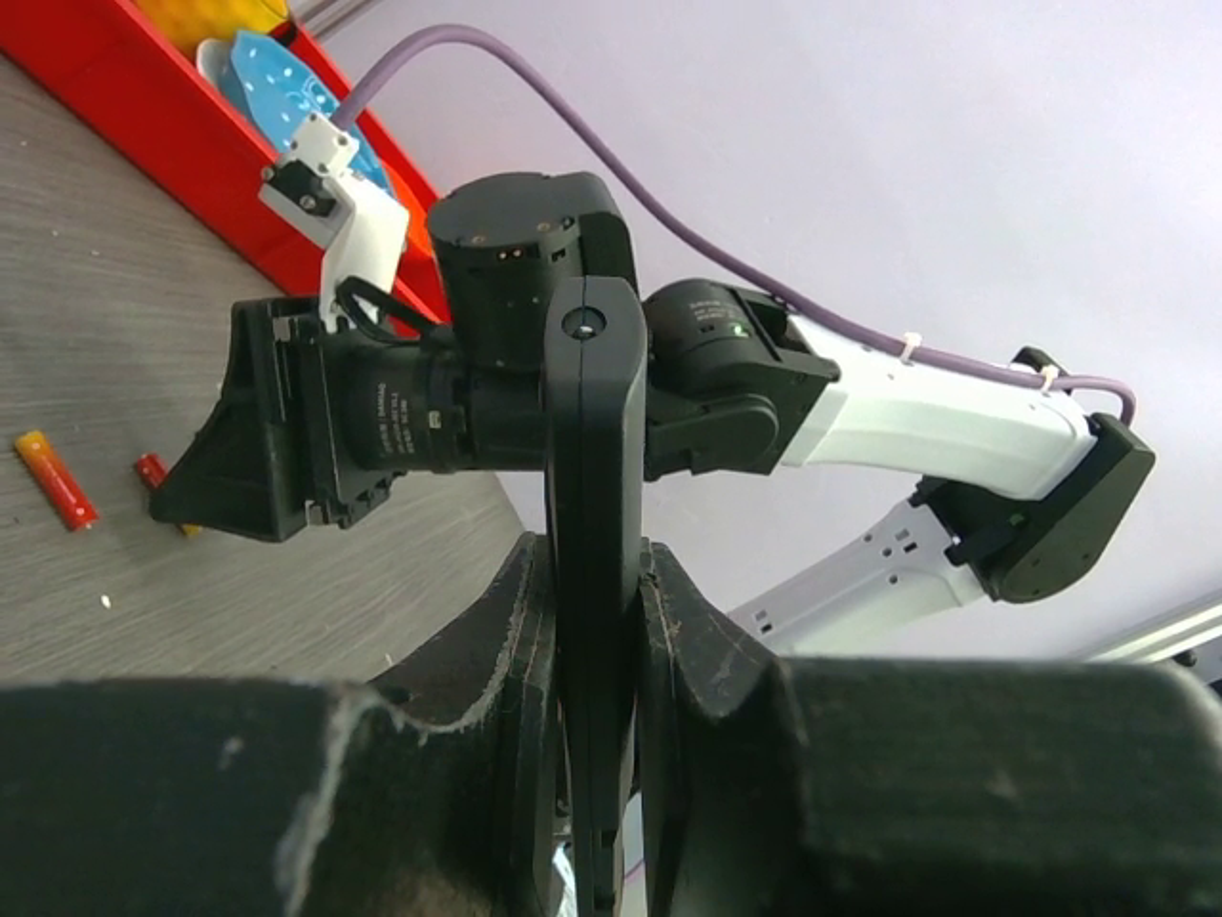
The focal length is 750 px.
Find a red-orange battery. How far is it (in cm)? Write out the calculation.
Pixel: (44, 463)
Edge pixels: (25, 435), (87, 527)
Size in the image = √((87 − 25)² + (527 − 435)²) = 111 px
Physical size ≈ 4.3 cm
Depth = focal length × physical size ÷ size in the image = 750 × 4.3 ÷ 111 = 29.1 cm
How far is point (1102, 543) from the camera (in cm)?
41.7
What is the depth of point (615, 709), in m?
0.116
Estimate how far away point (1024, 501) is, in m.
0.412
